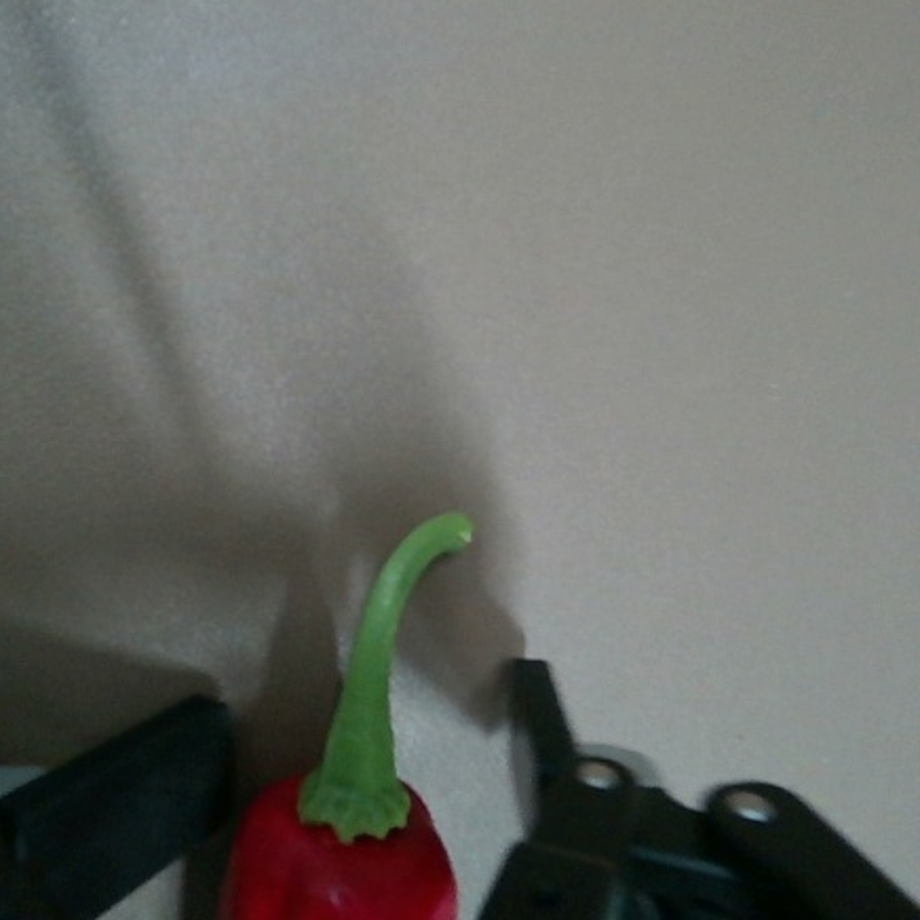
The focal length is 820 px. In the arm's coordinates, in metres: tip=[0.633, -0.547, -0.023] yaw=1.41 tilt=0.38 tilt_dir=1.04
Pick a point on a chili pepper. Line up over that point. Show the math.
Chili pepper: at (336, 845)
Going straight down, the gripper lands at: (369, 731)
Offset right in the image: about -0.017 m
Offset up in the image: about 0.008 m, ignoring height (the point only appears below the landing spot because of the viewpoint)
Image right, in the arm's axes = (cos(yaw), sin(yaw)) = (cos(1.41), sin(1.41)) = (0.160, 0.987)
Image up, in the arm's axes = (-sin(yaw), cos(yaw)) = (-0.987, 0.160)
Move = offset right * image right + offset up * image up = -0.017 * (0.160, 0.987) + 0.008 * (-0.987, 0.160) = (-0.011, -0.015) m
Target = tip + move = (0.633, -0.547) + (-0.011, -0.015) = (0.622, -0.562) m
Length of the move = sqrt((-0.011)^2 + (-0.015)^2) = 0.019 m
Lined up before moving (within 0.02 m)? 0.019 < 0.02, so yes
